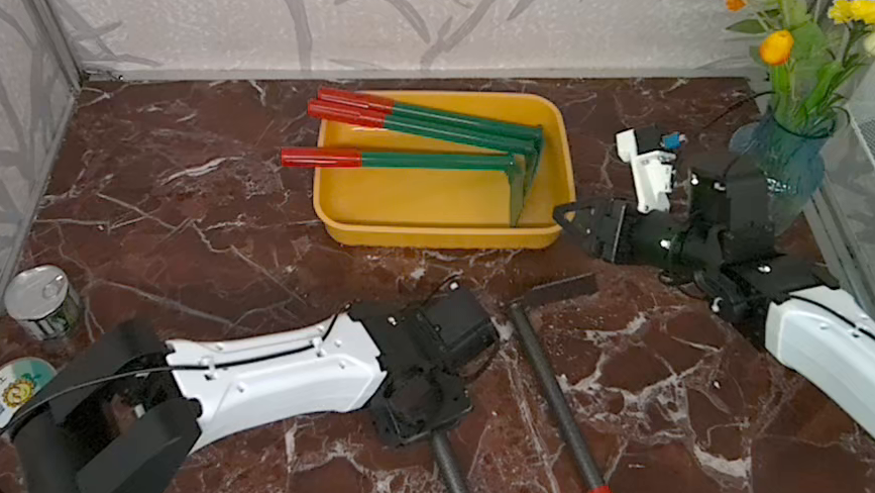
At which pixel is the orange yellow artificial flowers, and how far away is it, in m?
(806, 52), 0.891 m
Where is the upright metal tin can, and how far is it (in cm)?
(40, 297), 91.5 cm
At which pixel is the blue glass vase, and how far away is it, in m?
(784, 151), 0.929 m
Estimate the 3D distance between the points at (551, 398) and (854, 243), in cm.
55.0
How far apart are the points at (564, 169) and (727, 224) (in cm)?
37.8
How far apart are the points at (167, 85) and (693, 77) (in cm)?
88.9
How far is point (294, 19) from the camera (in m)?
1.19
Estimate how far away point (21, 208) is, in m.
1.12
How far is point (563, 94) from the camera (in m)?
1.22
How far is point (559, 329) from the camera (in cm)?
94.6
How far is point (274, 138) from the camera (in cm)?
115.4
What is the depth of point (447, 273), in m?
1.00
